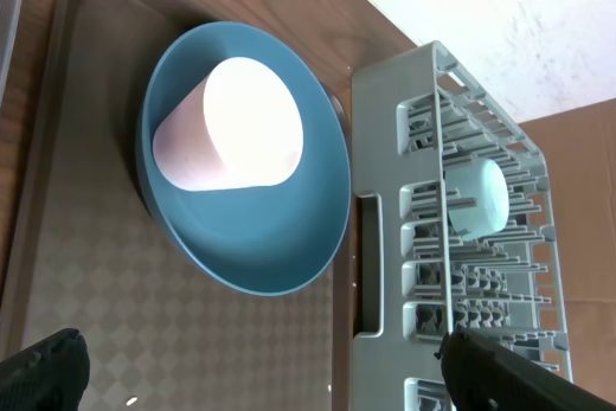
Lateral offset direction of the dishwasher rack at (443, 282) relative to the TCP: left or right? Right
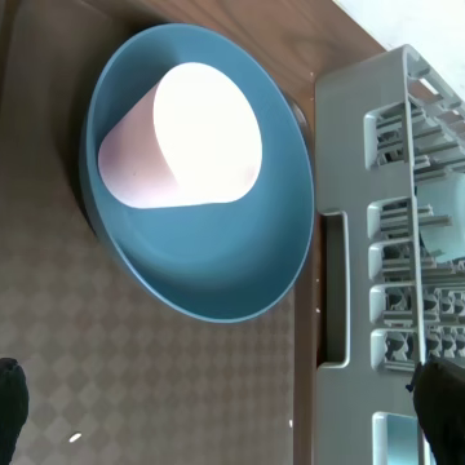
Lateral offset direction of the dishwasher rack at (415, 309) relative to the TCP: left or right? Right
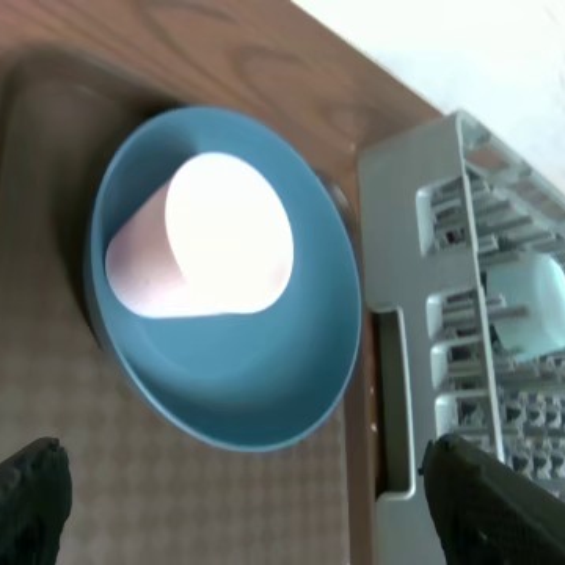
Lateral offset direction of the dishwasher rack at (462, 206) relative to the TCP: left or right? Right
